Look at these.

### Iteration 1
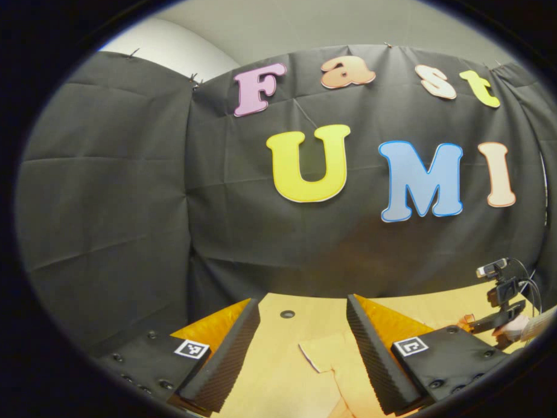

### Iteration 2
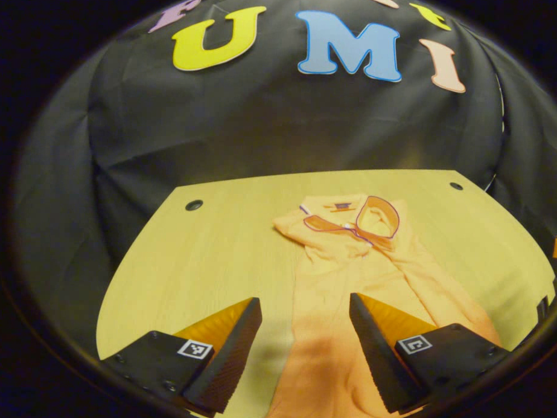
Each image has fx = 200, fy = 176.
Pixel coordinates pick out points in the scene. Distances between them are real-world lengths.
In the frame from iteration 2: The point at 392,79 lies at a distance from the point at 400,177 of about 40.3 centimeters.
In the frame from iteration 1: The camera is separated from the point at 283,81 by 83.7 centimeters.
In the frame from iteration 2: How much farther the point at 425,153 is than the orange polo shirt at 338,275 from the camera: 29.8 centimeters.
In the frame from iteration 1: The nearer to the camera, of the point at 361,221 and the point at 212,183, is the point at 361,221.
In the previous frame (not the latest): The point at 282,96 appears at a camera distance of 83.2 centimeters.
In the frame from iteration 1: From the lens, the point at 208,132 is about 101.5 centimeters away.
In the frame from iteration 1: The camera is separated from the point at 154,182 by 85.3 centimeters.
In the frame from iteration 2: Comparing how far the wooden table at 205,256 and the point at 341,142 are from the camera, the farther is the point at 341,142.
